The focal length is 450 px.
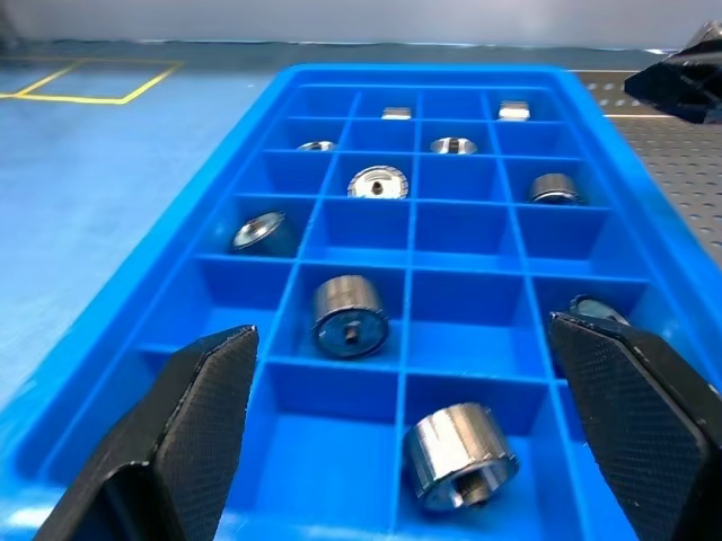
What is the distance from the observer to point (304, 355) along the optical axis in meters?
0.214

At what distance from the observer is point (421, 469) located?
15.3cm

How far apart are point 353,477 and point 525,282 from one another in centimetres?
11.2

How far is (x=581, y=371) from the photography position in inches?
3.59

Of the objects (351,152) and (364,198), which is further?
(351,152)

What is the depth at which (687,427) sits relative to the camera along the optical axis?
0.062m

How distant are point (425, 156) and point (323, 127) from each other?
0.102 m

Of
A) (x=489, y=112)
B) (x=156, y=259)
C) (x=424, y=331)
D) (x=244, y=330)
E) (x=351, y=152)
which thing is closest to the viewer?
(x=244, y=330)

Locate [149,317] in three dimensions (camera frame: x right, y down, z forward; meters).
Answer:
(-0.089, 0.019, 0.184)

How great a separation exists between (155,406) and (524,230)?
0.724 ft

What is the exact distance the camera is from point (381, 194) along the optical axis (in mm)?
274

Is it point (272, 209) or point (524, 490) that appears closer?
point (524, 490)

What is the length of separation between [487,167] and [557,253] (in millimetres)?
73

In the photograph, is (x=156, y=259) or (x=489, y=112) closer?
(x=156, y=259)

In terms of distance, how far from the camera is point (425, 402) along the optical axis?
0.578 ft

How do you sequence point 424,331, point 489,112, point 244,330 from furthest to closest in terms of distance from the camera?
point 489,112 > point 424,331 > point 244,330

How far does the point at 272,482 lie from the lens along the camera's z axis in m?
0.174

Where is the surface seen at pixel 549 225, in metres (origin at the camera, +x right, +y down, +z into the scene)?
(0.103, -0.026, 0.244)

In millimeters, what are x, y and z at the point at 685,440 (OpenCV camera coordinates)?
(45, 24, 62)

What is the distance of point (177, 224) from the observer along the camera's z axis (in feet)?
0.679

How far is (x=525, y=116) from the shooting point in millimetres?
352

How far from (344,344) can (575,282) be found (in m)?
0.108

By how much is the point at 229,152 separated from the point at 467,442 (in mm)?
206
